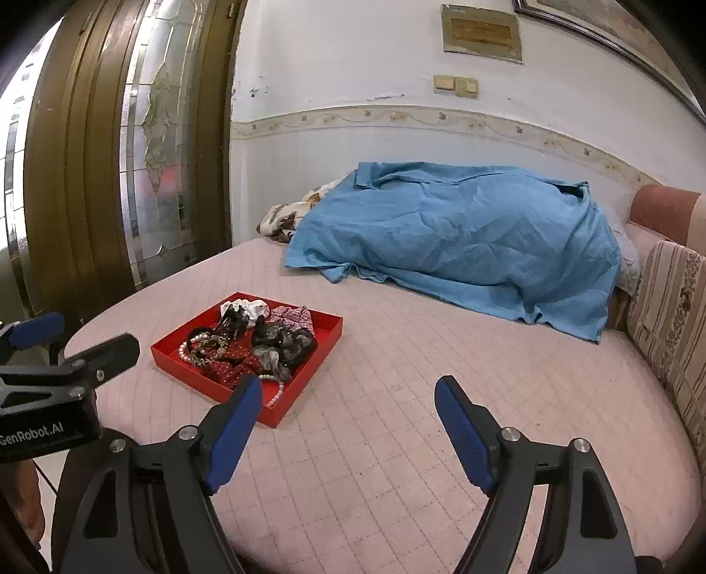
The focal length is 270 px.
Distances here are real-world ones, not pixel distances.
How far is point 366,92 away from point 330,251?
72.4cm

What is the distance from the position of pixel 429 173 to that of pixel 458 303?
528mm

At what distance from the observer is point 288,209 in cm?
95.2

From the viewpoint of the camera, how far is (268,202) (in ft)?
4.06

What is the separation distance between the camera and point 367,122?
2.976 feet

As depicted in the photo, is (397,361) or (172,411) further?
(397,361)

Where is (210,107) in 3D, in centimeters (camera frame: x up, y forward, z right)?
(92.5, 89.3, -64.5)

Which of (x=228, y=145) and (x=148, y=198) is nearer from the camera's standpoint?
(x=148, y=198)

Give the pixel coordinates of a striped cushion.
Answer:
(671, 309)

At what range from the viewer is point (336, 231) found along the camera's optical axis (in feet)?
2.51

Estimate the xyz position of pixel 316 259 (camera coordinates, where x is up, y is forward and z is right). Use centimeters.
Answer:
(13.0, 77.3, -9.3)

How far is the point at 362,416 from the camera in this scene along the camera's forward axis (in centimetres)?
32.0

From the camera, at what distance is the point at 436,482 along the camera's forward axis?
9.08 inches

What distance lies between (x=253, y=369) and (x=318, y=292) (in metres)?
0.32

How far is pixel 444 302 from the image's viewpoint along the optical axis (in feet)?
2.09

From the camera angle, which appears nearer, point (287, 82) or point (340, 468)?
point (340, 468)

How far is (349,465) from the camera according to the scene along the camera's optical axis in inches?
9.91

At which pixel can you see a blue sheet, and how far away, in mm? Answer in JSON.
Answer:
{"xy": [463, 239], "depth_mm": 631}

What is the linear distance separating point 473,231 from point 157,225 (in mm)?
1154
